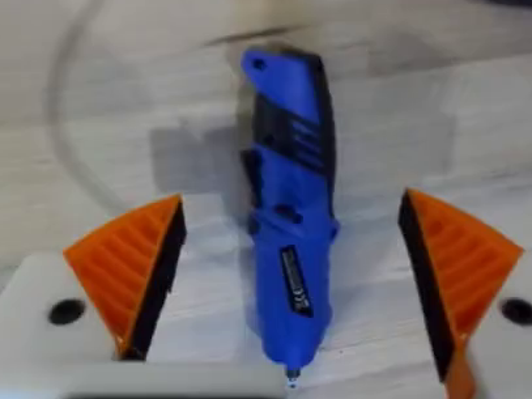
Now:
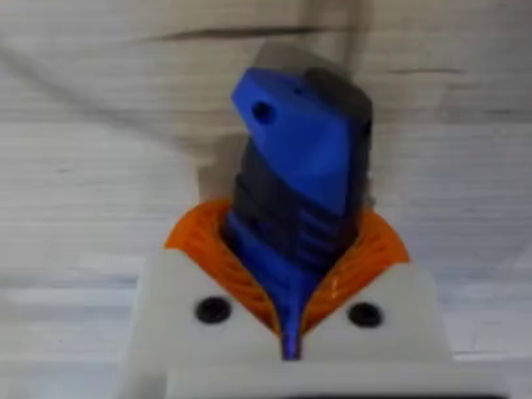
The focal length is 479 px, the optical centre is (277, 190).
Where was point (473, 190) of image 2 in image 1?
[401, 120]
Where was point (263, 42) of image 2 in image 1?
[259, 39]
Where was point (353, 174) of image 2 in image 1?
[326, 91]
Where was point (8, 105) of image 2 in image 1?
[105, 100]
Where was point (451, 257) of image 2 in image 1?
[399, 174]
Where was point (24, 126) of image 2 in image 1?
[114, 113]
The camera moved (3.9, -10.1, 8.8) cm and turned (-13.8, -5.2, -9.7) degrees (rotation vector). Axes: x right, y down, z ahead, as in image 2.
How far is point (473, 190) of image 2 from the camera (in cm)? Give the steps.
Match in image 1: (401, 120)
Lens distortion: small
With the camera's turn undone = (401, 120) rotated by (13.8, 5.2, 9.7) degrees = (480, 20)
Disparity in y = 20 - 190 = -170 px
Pixels from centre = 20 - 190 = -170 px
Depth = (focal length × move down - pixels from centre × move ahead) / disparity = (479 × (-10.1) - (-170) × 8.8) / (-170) = (-4837.9 - (-1496)) / (-170) = -3341.9 / (-170) = 19.7 cm
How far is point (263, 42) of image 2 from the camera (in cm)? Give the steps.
Match in image 1: (259, 39)
Lens distortion: small
With the camera's turn undone = (259, 39) rotated by (13.8, 5.2, 9.7) degrees = (342, -99)
Disparity in y = -99 - 42 = -141 px
Pixels from centre = -99 - 190 = -289 px
Depth = (focal length × move down - pixels from centre × move ahead) / disparity = (479 × (-10.1) - (-289) × 8.8) / (-141) = (-4837.9 - (-2543.2)) / (-141) = -2294.7 / (-141) = 16.3 cm
